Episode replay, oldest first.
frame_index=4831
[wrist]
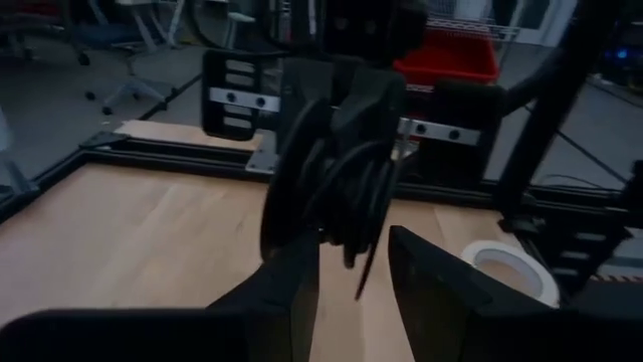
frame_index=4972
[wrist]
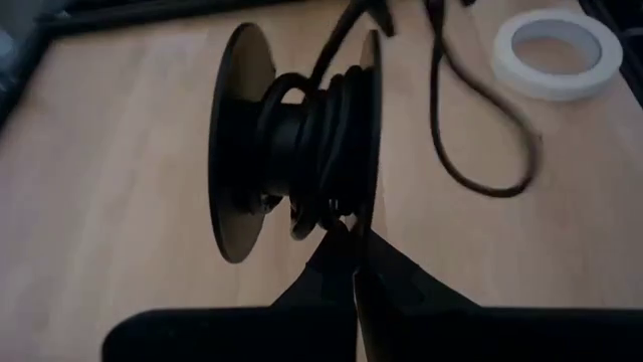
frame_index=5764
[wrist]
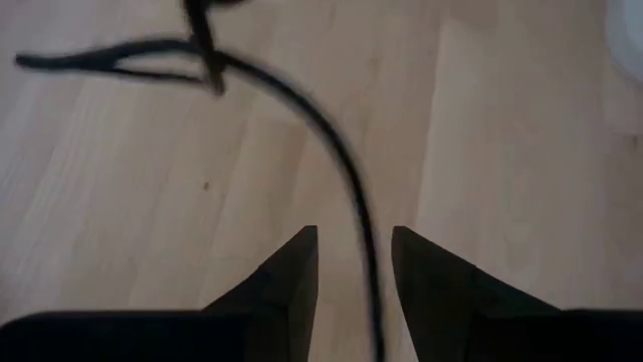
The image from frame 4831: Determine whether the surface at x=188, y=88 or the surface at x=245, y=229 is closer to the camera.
surface at x=245, y=229
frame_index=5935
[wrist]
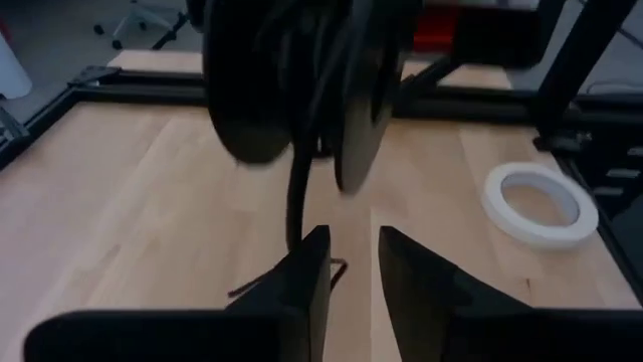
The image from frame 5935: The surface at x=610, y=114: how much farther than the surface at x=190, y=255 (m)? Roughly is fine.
0.13
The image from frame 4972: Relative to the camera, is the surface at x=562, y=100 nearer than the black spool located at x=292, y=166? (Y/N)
N
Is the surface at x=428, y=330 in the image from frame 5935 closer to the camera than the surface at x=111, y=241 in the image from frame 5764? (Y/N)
Y
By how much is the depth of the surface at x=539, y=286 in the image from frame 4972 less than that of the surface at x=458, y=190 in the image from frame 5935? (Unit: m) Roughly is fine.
0.14
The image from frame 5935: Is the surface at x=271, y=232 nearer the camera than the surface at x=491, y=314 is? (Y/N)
N
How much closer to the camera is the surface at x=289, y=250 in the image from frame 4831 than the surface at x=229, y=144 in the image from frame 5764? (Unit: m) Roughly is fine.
0.15
